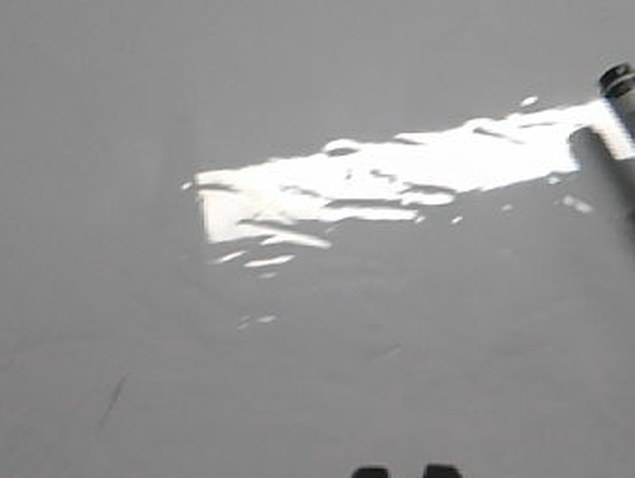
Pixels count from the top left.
<question>I'm trying to tell which is farther from the camera, the point at [386, 370] or the point at [555, 59].</question>
<answer>point at [555, 59]</answer>
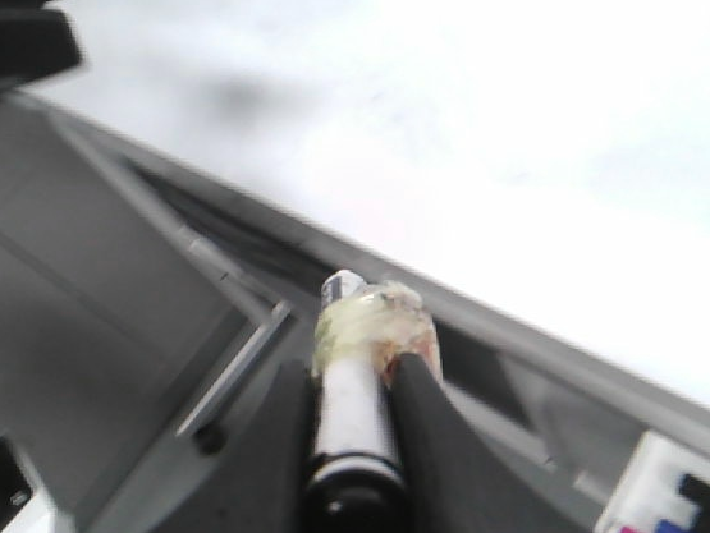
<question>I'm trying to tell which is farther from the camera, the point at [449, 297] or the point at [500, 150].</question>
<answer>point at [449, 297]</answer>
